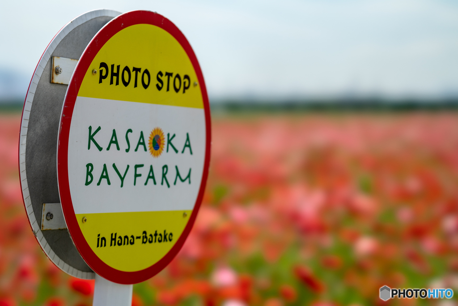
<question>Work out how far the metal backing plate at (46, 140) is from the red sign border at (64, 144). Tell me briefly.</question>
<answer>~2.1 in</answer>
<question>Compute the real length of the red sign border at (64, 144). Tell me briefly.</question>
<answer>It comes to about 17.8 in.</answer>
